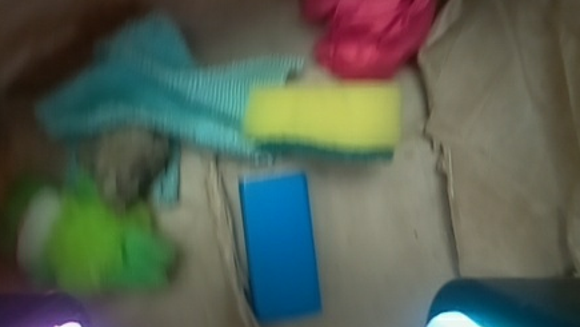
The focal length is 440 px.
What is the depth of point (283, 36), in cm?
20.5
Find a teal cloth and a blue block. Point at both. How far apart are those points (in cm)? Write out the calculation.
Teal cloth: pixel (158, 94), depth ≈ 17.4 cm
Blue block: pixel (282, 244), depth ≈ 19.0 cm
Offset across the image ≈ 8.0 cm
Depth offset = 19.0 - 17.4 = 1.6 cm
Distance = √(offset across the image² + depth offset²) = √(8.0² + 1.6²) = 8.2 cm
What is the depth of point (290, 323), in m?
0.204
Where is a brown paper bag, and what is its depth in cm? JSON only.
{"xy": [538, 107], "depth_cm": 20.2}
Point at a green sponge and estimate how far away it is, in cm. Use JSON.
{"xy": [324, 118], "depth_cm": 16.1}
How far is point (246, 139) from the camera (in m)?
0.189
